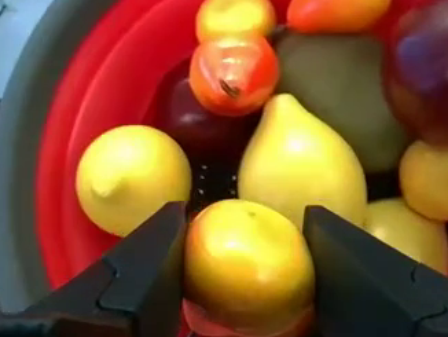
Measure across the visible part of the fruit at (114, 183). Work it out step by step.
Real size: about 4.1 cm
Endpoints: (80, 204), (177, 147)
Apparent size = sqrt((177 - 80)^2 + (204 - 147)^2) = 113 px
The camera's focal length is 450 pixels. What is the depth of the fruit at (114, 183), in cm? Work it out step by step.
Distance from the camera = focal length * real size / apparent size = 450 * 4.1 / 113 = 16.3 cm
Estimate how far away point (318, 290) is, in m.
0.093
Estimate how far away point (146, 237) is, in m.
0.086
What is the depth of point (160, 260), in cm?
7.7
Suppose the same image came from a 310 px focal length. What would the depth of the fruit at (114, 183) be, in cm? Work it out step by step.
Distance from the camera = focal length * real size / apparent size = 310 * 4.1 / 113 = 11.2 cm
